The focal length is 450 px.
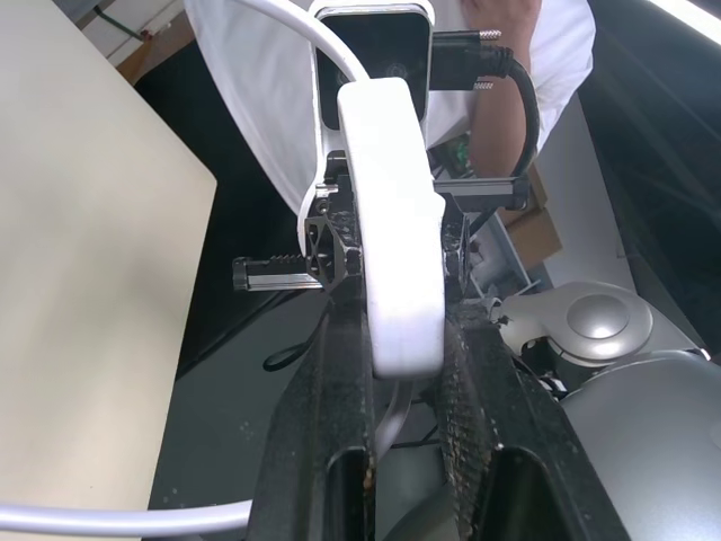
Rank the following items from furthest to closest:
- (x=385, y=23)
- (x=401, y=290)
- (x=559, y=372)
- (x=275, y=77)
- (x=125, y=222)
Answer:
(x=275, y=77) > (x=125, y=222) > (x=559, y=372) > (x=385, y=23) > (x=401, y=290)

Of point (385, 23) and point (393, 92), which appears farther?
point (385, 23)

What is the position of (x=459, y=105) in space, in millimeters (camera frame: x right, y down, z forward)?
(148, -252, 667)

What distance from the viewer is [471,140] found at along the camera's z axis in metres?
0.70

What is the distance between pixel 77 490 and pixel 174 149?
469 millimetres

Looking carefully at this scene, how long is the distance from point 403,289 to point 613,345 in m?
0.29

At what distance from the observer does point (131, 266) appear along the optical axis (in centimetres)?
42.6

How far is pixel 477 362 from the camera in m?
0.07

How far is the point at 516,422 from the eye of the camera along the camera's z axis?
63 millimetres

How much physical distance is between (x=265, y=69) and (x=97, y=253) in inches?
15.49

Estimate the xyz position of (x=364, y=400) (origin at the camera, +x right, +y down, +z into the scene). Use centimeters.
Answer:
(0.1, 1.8, 6.4)

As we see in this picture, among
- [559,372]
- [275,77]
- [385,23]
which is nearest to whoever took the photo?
[385,23]

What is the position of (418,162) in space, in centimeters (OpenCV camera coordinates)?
(1.1, -2.1, 8.6)

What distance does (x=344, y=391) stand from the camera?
6.5cm

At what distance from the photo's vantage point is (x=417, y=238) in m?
0.08

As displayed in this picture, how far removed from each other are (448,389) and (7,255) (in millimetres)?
363

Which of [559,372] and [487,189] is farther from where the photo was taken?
[559,372]

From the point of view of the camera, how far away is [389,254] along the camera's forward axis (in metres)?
0.08

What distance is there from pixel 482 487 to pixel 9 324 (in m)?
0.34

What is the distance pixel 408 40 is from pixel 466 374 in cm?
13.5

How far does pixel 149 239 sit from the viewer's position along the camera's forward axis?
467mm

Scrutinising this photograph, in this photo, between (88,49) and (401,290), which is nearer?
(401,290)

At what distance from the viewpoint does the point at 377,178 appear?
8.4 cm
